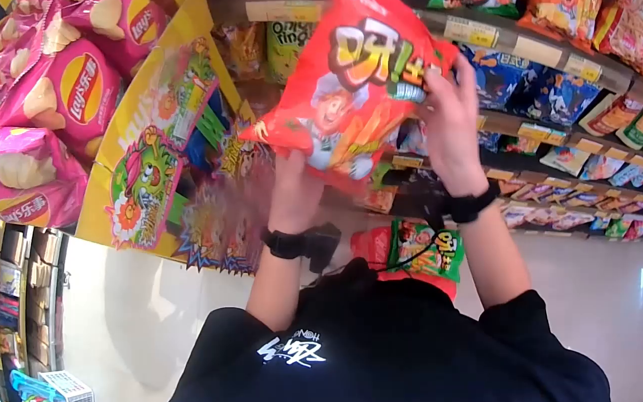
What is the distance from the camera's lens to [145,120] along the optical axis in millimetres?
315

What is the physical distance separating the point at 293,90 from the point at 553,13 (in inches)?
16.07

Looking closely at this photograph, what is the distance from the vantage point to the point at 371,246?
1.06 m

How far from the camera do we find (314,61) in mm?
289

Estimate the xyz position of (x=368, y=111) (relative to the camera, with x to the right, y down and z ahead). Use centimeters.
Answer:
(4.3, -8.3, 27.8)

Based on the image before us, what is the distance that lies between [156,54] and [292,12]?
0.700 ft

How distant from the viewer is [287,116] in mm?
294

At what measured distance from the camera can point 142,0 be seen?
22.3 cm

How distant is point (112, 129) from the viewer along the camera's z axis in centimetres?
26.4

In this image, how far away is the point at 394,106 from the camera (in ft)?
0.92

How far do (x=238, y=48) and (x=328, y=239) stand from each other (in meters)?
0.42

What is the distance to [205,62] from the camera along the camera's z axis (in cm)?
39.0

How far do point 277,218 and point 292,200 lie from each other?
0.117ft

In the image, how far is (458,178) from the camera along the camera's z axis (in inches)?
12.20

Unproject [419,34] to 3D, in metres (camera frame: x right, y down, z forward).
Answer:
(0.099, -0.169, 0.270)

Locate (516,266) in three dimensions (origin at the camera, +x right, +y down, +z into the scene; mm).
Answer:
(241, 87, 324)
